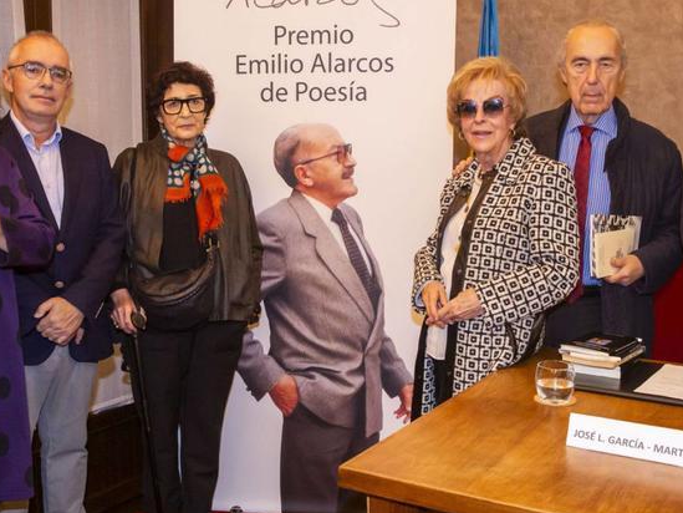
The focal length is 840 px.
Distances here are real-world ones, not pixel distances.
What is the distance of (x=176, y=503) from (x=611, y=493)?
6.72 feet

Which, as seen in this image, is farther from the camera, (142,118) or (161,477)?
(142,118)

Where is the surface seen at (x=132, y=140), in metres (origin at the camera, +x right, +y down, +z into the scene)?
(-0.95, -0.53, 3.82)

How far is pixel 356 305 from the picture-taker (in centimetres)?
323

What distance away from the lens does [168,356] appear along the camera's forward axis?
2959mm

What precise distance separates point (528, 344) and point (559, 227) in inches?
13.3

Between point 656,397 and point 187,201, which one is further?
point 187,201

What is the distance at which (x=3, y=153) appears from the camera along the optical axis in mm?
2399

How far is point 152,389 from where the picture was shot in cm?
296

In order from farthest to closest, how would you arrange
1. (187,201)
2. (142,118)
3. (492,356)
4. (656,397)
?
(142,118)
(187,201)
(492,356)
(656,397)

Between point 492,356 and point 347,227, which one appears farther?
point 347,227

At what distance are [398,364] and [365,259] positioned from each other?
43cm

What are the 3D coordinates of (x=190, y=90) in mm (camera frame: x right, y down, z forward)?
(-530, -584, 2954)

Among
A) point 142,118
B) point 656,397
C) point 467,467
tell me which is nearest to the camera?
point 467,467

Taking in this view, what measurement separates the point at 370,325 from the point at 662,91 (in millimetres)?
1717

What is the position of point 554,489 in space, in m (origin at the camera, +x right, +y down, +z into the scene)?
(0.36, 0.39, 1.41)

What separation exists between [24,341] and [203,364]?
2.21 ft

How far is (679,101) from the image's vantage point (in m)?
3.71

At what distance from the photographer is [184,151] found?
2938mm

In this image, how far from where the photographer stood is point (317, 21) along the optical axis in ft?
10.6

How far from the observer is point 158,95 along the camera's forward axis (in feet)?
9.70

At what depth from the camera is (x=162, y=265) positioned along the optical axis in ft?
9.55

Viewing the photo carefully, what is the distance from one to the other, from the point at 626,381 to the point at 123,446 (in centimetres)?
243
